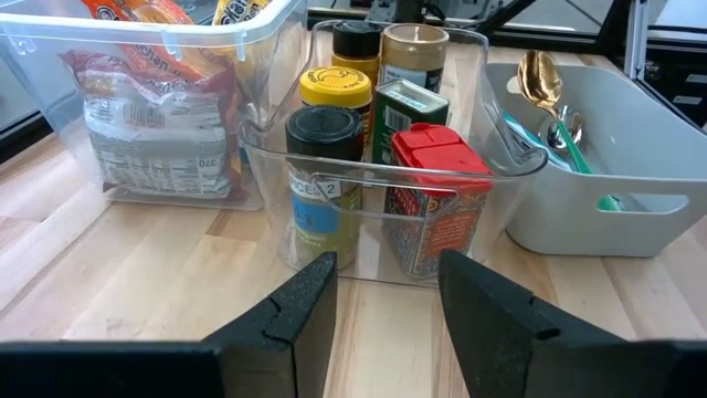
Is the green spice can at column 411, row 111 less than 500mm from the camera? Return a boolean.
True
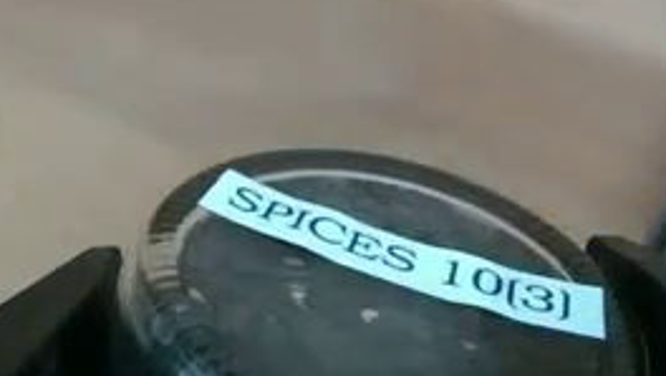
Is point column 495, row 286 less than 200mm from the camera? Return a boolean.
True
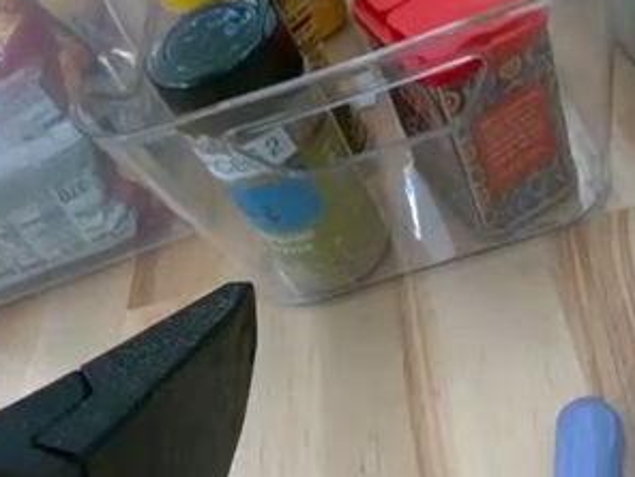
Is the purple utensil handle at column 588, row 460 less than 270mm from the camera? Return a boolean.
True
